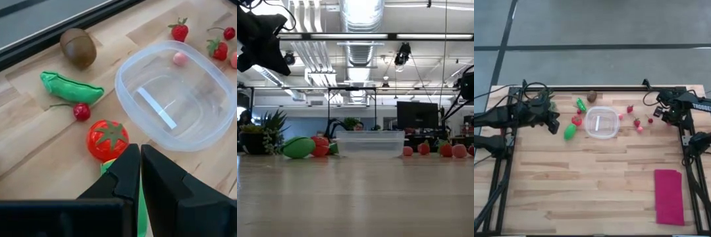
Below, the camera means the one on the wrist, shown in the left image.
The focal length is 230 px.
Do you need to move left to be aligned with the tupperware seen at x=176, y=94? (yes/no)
No

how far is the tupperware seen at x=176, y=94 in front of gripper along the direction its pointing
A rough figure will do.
27 cm

